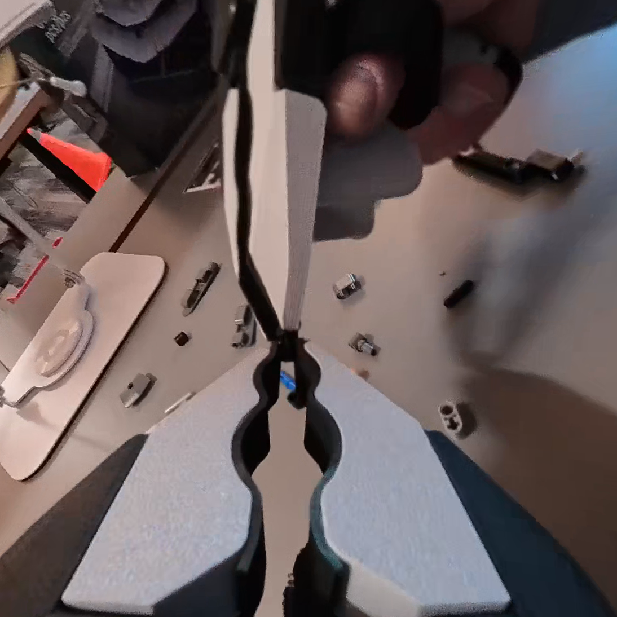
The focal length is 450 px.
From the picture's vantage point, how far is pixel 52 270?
57.3cm

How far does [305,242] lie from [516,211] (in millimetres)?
153

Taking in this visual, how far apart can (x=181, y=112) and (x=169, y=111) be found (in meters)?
0.016

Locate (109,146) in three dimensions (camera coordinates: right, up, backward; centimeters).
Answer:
(-23.2, 18.1, -56.3)

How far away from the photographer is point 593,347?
18.4 centimetres

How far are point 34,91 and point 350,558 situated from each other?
187.4 cm

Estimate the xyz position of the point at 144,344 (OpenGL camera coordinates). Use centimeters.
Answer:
(-13.3, -3.1, -36.1)

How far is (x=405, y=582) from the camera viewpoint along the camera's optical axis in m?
0.060

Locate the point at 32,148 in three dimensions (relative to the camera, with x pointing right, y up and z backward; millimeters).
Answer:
(-1078, 602, -1873)

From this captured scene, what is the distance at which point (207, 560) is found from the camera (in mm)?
62

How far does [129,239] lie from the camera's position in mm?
495

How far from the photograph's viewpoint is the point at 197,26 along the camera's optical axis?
1.896 ft

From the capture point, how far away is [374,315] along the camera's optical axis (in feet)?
0.834

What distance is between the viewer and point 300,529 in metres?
0.197

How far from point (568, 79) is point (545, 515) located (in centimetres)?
24.1

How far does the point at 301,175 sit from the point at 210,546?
0.341ft

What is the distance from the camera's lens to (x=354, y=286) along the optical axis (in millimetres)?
269
